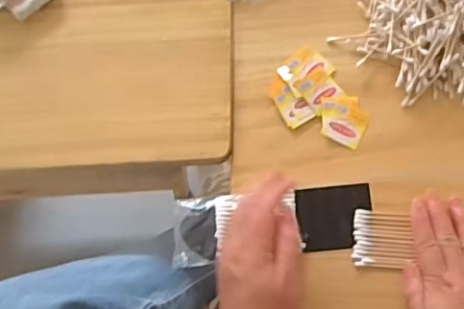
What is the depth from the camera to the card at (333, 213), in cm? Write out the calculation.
Edges: (295, 208), (371, 208)
True span across the line of sight: about 7.2 cm
Span in the image = 371 - 295 = 76 px
Focal length: about 540 px
Distance from the camera = focal length * true span / span in the image = 540 * 7.2 / 76 = 51.2 cm
